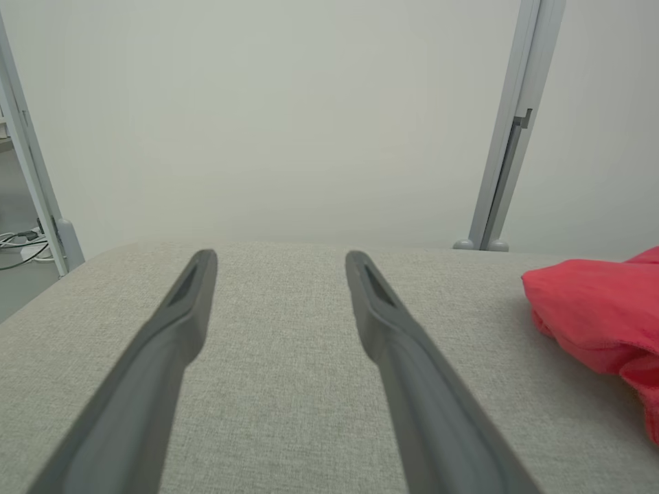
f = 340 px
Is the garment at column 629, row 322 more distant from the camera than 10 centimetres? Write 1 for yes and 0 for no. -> 1
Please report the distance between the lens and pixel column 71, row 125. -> 67.4 centimetres
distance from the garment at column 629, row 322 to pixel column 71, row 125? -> 93.2 centimetres
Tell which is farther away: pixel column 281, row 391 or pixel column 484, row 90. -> pixel column 484, row 90
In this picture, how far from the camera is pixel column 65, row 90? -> 63.8 centimetres
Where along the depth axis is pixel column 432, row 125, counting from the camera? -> 63.9 centimetres
